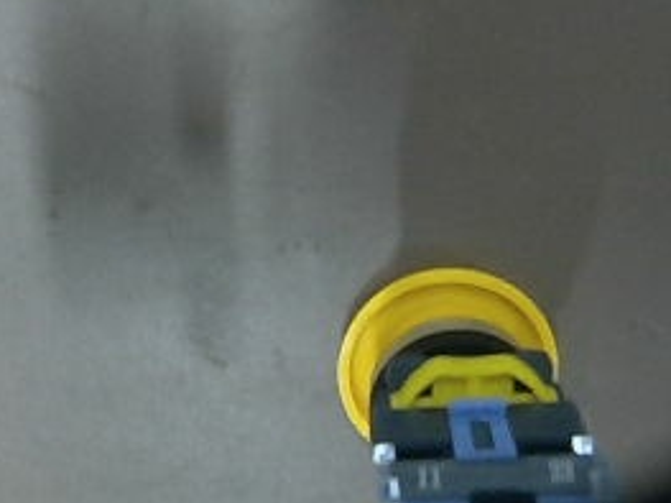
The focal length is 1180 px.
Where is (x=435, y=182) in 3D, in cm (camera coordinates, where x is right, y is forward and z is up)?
(1.7, 19.8, 1.2)

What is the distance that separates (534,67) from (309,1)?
0.125ft

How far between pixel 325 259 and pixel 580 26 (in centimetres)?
5.8

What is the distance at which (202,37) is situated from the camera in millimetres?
188

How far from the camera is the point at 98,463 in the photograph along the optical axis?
219 millimetres

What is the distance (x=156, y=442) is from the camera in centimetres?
21.7

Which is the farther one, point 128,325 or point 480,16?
point 128,325

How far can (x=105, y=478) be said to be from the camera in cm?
22.0

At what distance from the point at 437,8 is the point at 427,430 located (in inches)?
2.60

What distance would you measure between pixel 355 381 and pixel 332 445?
0.56 inches

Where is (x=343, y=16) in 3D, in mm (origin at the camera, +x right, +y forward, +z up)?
(1, 187, 38)

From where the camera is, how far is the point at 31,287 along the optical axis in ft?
0.673

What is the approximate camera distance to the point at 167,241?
20.2 centimetres

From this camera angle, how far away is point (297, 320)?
0.208 metres

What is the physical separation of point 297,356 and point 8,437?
0.054 m

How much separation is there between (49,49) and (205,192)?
0.034 metres

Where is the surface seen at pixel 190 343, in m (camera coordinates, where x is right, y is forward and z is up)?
(-0.025, 0.209, -0.016)

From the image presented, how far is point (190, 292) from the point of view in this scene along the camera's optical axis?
0.206 metres

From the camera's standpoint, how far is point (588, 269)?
0.672 feet

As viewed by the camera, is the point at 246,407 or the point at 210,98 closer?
the point at 210,98
